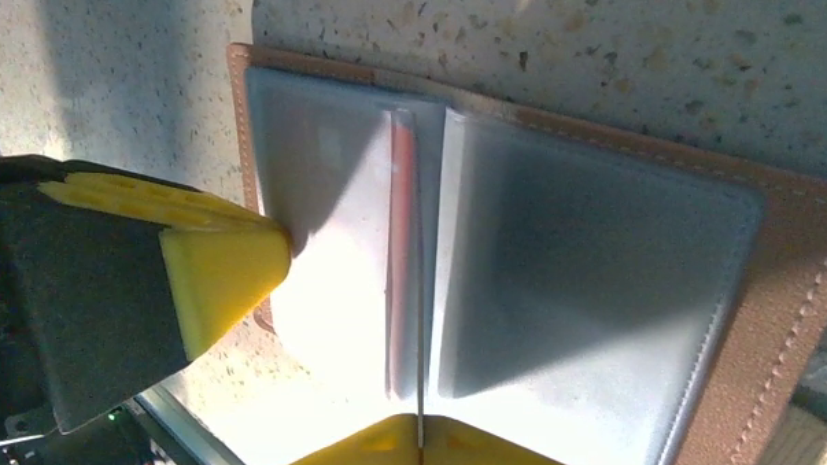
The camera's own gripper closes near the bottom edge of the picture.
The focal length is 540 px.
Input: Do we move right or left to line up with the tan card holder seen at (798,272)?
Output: right
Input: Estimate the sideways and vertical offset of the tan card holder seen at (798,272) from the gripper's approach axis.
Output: 2.3 inches to the right and 1.2 inches up
